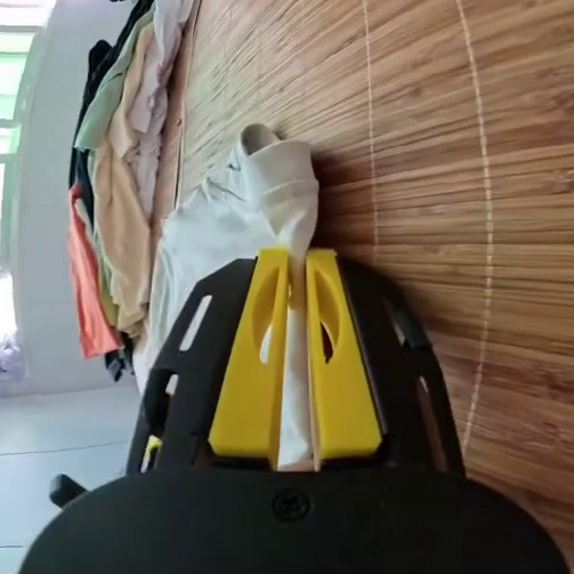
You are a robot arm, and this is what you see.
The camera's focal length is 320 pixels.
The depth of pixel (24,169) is 60.5 inches.
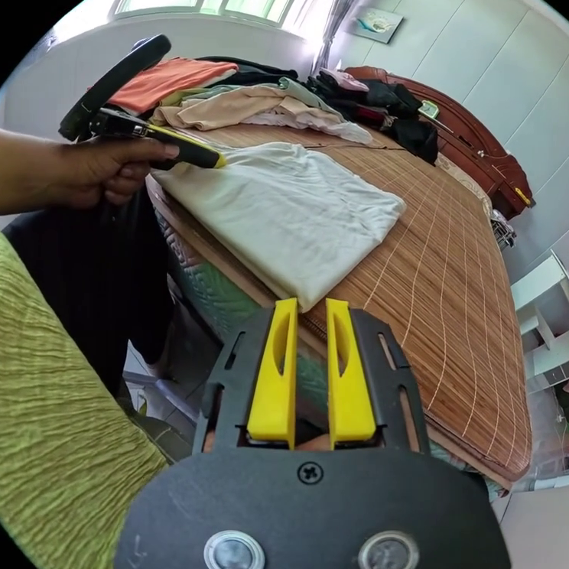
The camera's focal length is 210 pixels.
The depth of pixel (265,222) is 10.2 inches.
